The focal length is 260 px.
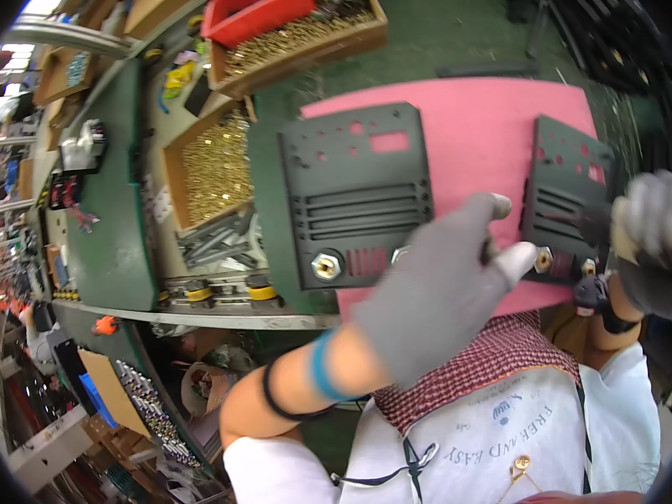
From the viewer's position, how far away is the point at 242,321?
356mm

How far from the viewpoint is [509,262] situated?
128mm

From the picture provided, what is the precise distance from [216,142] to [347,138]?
0.858 feet

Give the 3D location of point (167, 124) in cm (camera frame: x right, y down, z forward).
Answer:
(-36.2, -27.3, 41.5)

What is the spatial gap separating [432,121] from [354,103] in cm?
8.8

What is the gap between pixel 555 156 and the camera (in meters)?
0.192

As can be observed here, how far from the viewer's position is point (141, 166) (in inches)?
17.67

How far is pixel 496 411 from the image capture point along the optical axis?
0.528 feet

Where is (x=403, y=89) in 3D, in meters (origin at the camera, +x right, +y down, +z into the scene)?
(0.075, -0.181, 0.238)

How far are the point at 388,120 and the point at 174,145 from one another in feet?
1.211

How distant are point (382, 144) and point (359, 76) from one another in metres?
0.095

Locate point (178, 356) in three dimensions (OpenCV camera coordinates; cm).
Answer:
(-65.0, 43.1, 85.4)

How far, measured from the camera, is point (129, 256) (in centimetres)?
39.8

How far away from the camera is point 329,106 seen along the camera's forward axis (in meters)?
0.259

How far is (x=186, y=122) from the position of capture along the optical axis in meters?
0.394

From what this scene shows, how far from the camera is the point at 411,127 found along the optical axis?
0.233 meters

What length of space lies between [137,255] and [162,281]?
0.077m
